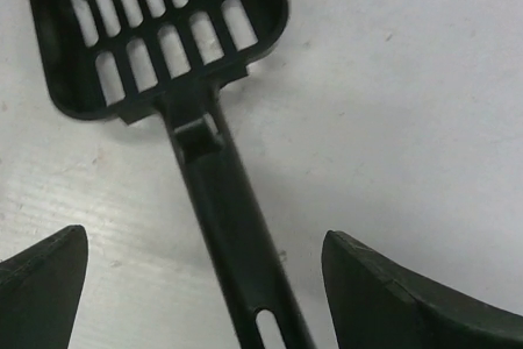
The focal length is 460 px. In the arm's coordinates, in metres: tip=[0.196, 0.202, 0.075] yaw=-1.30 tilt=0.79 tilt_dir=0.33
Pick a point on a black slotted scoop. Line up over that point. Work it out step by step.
Black slotted scoop: at (142, 38)
Going straight down, the gripper lands at: (204, 239)
Gap right in the picture: about -0.035 m
Gap up in the picture: about 0.080 m
Picture right, in the arm's axes = (cos(yaw), sin(yaw)) = (cos(-1.30), sin(-1.30)) = (0.267, -0.964)
Picture up, in the arm's axes = (-sin(yaw), cos(yaw)) = (0.964, 0.267)
Move = gap right * picture right + gap up * picture up = -0.035 * (0.267, -0.964) + 0.080 * (0.964, 0.267) = (0.068, 0.055) m
New position = tip + move = (0.196, 0.202) + (0.068, 0.055) = (0.264, 0.257) m
Distance to move = sqrt(0.068^2 + 0.055^2) = 0.087 m
Lined up before moving (within 0.02 m)? 0.087 >= 0.02, so no
